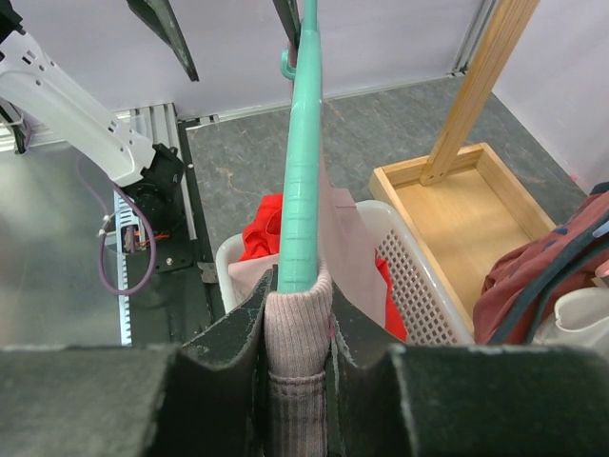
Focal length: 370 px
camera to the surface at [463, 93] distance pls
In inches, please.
Roughly 20.7 in from the viewpoint.
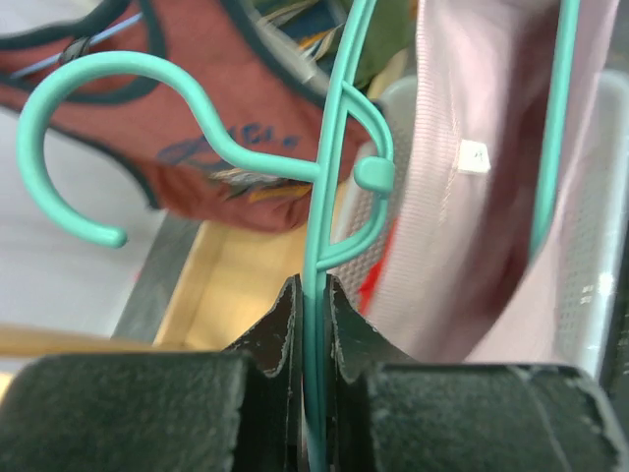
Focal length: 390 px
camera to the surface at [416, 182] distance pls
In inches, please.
Roughly 7.1 in from the viewpoint.
